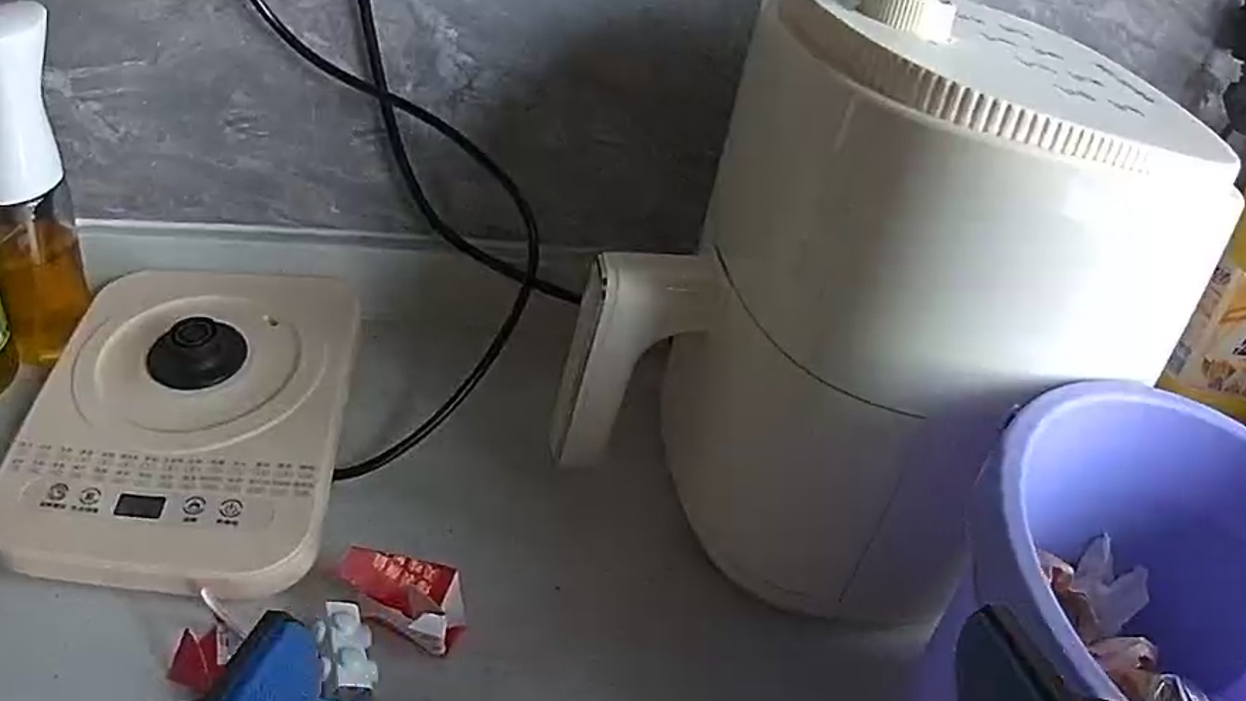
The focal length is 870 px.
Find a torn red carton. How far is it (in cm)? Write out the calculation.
Pixel: (416, 596)
Edge pixels: (347, 551), (464, 624)
Size in the image = √((464 − 347)² + (624 − 551)²) = 138 px
True size ≈ 6.0 cm
Distance = focal length × true size / size in the image = 870 × 6.0 / 138 = 37.8 cm
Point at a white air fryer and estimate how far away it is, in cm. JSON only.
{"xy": [959, 218], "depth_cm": 26.8}
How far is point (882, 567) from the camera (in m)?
0.36
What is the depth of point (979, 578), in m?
0.23
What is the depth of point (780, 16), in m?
0.34
